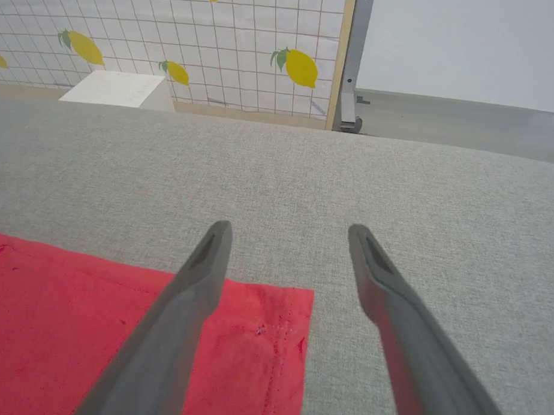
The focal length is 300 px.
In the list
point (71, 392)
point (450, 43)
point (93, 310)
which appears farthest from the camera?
point (450, 43)

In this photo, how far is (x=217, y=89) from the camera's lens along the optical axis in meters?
0.818

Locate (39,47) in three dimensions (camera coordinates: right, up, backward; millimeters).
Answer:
(-674, 456, -820)

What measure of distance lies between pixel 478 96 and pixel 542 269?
88.7 centimetres

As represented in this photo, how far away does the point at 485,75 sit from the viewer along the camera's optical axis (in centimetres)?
83.1

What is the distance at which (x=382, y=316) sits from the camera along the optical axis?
0.251 feet

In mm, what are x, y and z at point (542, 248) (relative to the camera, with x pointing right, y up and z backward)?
(201, -31, -217)

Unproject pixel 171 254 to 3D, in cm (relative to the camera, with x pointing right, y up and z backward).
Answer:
(-7.1, -3.2, -20.1)

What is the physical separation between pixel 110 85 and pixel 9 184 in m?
0.671

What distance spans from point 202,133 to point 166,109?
2.070 ft

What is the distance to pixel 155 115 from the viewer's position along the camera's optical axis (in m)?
0.333

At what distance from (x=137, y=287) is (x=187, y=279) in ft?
0.385

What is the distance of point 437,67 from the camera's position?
84.2cm

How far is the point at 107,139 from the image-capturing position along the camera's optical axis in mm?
289

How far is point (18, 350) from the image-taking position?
0.157 meters

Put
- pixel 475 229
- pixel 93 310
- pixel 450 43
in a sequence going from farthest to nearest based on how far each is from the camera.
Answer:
pixel 450 43 > pixel 475 229 > pixel 93 310

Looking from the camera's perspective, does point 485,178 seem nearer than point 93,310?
No

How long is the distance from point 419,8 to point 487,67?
268 mm

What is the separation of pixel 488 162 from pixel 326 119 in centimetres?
57.1

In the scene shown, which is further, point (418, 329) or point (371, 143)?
point (371, 143)

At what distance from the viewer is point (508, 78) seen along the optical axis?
82.6 centimetres

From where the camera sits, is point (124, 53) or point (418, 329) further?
point (124, 53)

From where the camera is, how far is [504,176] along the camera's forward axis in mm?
272
